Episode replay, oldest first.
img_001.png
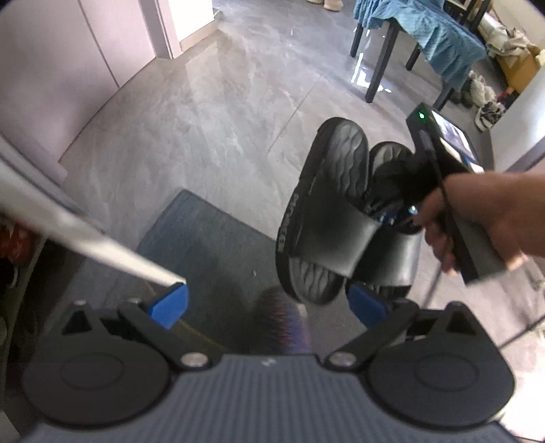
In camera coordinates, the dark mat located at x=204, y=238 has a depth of 24.3 inches.
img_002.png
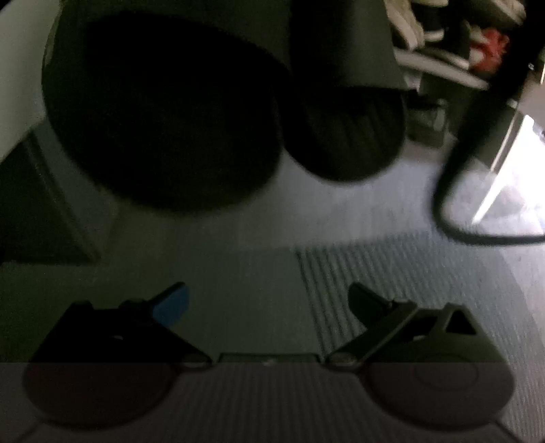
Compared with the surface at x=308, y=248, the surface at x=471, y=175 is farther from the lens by 5.9 inches.
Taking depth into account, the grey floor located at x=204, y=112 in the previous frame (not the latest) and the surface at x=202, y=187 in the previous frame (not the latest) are 11.6 inches apart.
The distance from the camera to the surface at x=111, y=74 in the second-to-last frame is 29.2 inches.
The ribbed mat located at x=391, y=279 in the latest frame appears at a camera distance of 10.7 inches.
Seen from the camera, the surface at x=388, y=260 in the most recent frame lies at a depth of 11.5 inches.
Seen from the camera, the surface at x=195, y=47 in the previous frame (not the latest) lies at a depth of 36.6 inches.
